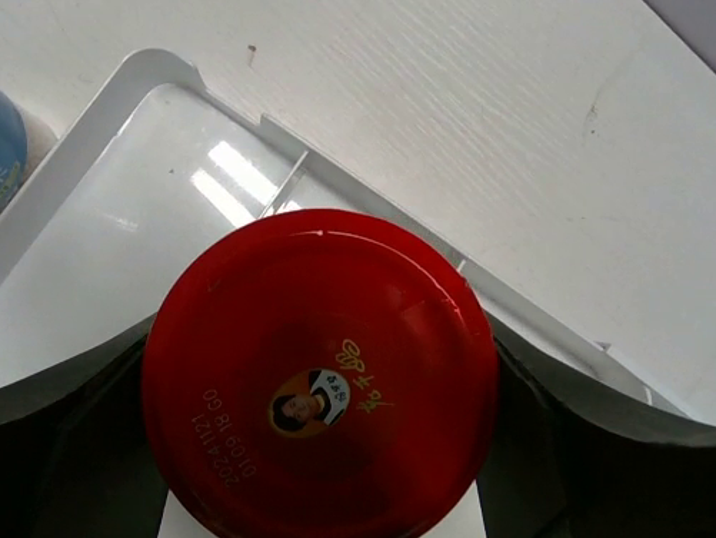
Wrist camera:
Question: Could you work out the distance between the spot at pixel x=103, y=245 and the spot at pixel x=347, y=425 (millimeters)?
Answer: 190 millimeters

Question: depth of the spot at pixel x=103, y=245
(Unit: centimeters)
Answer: 24.6 centimeters

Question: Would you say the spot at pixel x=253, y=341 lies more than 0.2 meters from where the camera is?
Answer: No

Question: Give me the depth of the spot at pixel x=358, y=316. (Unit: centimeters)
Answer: 9.9 centimeters

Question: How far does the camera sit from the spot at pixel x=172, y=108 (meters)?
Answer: 0.253 meters

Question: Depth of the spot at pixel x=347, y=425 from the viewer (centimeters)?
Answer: 9.7 centimeters

